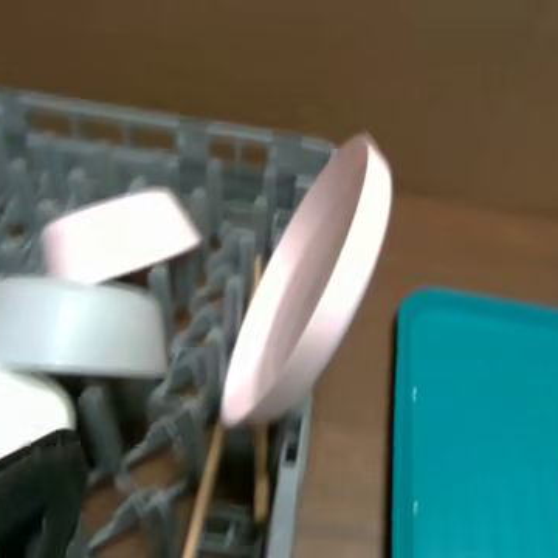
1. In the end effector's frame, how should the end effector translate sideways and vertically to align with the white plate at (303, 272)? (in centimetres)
2.0 cm left / 8.3 cm down
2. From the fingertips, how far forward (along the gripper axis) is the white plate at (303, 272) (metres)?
0.260 m
